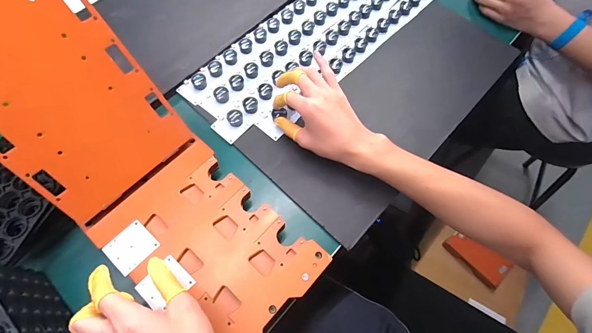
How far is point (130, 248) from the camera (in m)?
0.353
